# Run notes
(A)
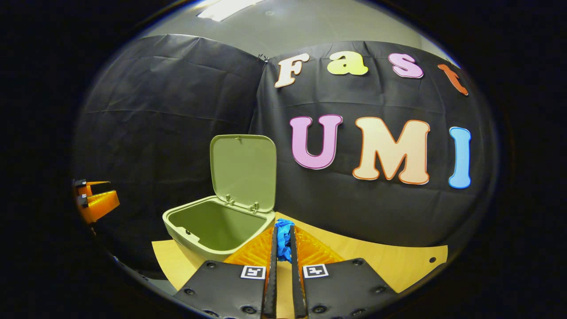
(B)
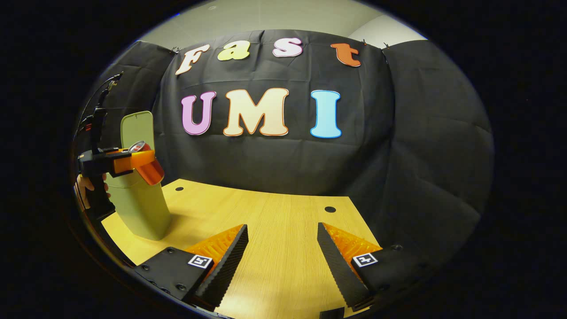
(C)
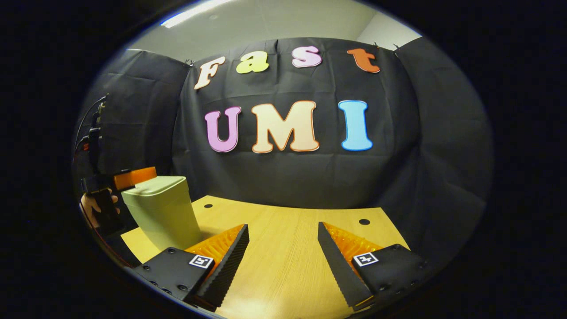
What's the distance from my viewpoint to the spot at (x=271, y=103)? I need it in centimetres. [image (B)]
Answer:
Approximately 66.1 cm.
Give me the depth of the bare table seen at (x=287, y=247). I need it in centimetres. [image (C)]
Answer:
The depth is 44.2 cm.
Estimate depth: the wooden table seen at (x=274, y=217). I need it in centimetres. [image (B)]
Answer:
Its depth is about 56.1 cm.
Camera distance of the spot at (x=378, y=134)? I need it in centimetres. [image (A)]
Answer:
Estimated at 48.0 cm.
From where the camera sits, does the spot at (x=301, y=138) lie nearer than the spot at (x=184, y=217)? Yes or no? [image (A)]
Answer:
no
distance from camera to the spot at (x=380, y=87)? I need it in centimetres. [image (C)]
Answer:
Looks like 50.8 cm.
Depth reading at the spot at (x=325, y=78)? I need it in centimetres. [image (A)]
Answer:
Roughly 60.1 cm.
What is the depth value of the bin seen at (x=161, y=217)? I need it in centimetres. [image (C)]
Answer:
That's 26.4 cm.
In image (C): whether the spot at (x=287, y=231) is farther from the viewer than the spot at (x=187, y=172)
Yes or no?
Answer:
no
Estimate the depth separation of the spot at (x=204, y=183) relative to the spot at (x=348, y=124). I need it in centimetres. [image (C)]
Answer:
Depth difference is 32.8 cm.
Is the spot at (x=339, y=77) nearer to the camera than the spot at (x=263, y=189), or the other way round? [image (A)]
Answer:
The spot at (x=263, y=189).
